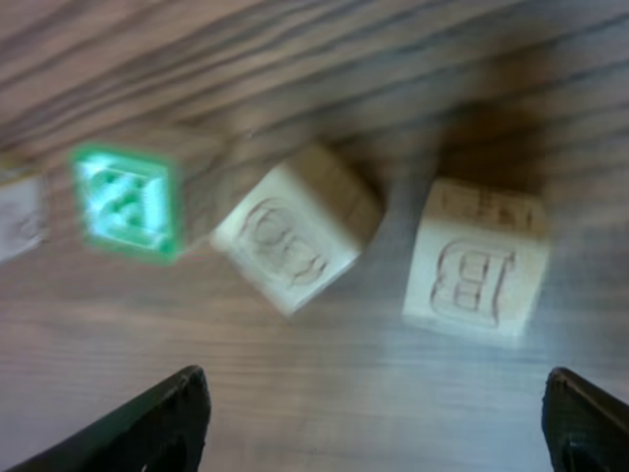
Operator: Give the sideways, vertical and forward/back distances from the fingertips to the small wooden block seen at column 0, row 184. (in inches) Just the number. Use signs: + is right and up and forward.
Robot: (-5.1, +1.0, +2.6)
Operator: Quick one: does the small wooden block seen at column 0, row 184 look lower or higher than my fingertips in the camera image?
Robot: higher
